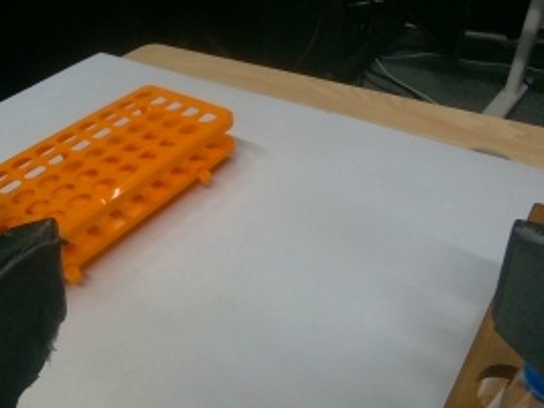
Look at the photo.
Prompt: please estimate depth for the blue-capped tube @ <530, 394>
a) 134 mm
b) 77 mm
Response: a) 134 mm

Prompt: Pick the nearer of point <270, 392> and point <102, 295>.
a) point <270, 392>
b) point <102, 295>
Response: a) point <270, 392>

Prompt: Identify whichever of point <155, 260> and point <319, 329> lies farther from the camera.
a) point <319, 329>
b) point <155, 260>
Response: b) point <155, 260>

